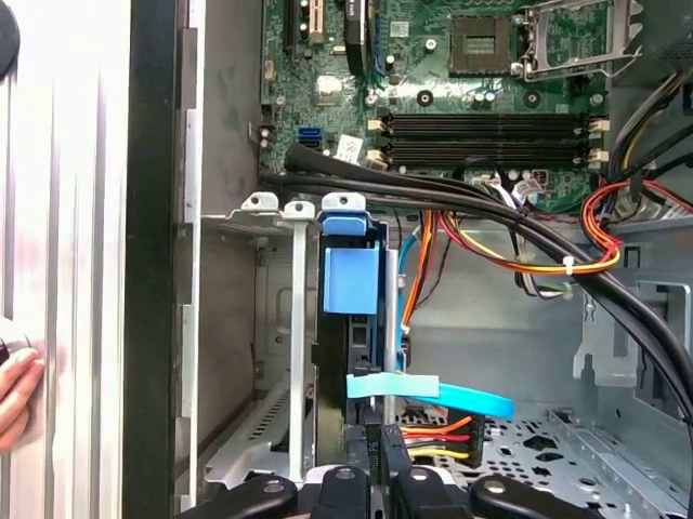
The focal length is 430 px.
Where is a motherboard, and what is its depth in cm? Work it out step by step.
Location: (405, 87)
Edges: (262, 92), (605, 109)
Size in the image = √((605 - 262)² + (109 - 92)²) = 343 px
Physical size ≈ 24.4 cm
Depth = focal length · physical size / size in the image = 430 · 24.4 / 343 = 30.6 cm
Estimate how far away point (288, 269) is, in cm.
33.3
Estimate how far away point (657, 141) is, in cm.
29.8
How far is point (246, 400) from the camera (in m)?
0.286
